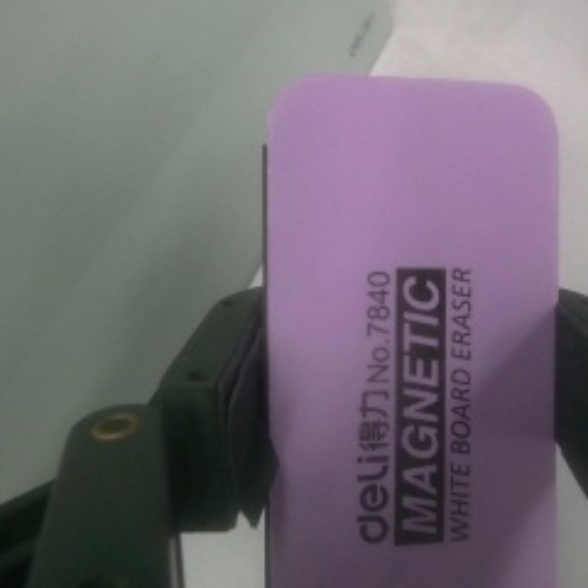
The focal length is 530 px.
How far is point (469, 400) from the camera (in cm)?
7.8
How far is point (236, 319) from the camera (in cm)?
8.4
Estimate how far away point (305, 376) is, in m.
0.077
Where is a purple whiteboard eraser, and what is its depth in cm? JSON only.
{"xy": [412, 162], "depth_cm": 8.4}
